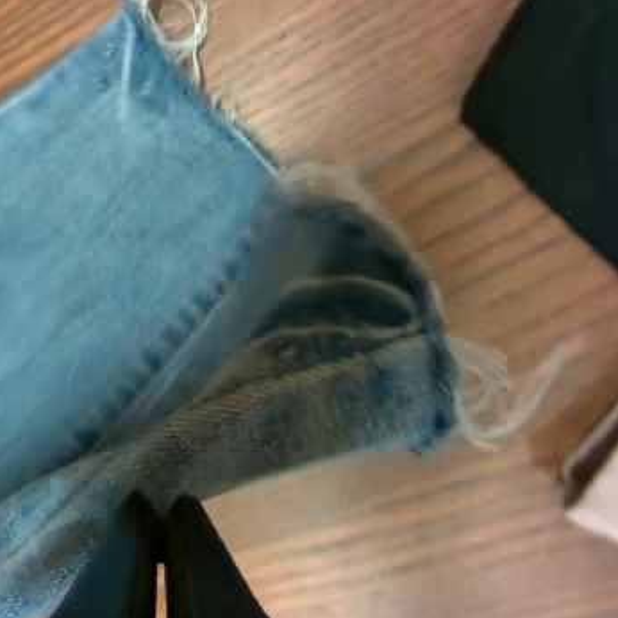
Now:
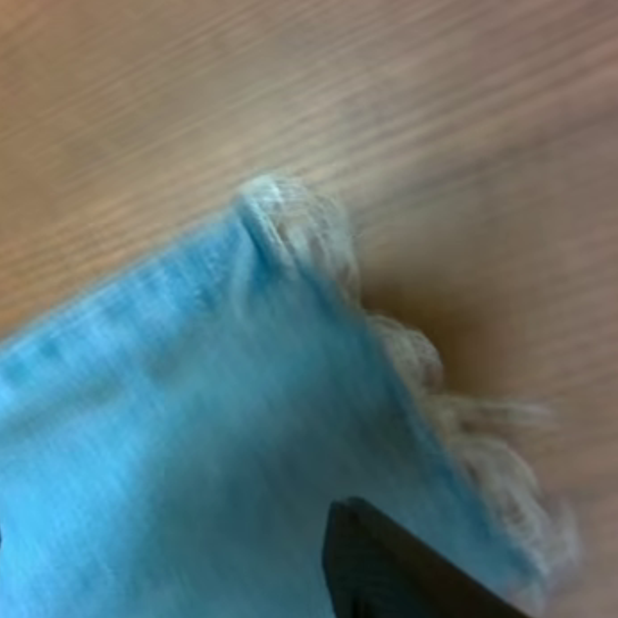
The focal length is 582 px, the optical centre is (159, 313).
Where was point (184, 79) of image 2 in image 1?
out of view
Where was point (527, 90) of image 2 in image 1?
out of view
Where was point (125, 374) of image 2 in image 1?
[44, 146]
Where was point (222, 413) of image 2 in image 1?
[122, 164]
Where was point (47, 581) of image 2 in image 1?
[5, 329]
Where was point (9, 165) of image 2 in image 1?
out of view
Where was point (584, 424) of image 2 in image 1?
[382, 124]
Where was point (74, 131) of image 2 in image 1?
out of view
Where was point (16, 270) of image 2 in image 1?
out of view
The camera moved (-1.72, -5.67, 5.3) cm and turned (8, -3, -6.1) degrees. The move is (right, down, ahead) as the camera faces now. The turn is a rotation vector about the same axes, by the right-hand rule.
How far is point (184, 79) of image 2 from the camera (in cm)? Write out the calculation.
Same point in image 1: out of view, so can't triangulate
Estimated depth ≈ 17.5 cm
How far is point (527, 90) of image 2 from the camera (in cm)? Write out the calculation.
Same point in image 1: out of view, so can't triangulate
Estimated depth ≈ 14.7 cm
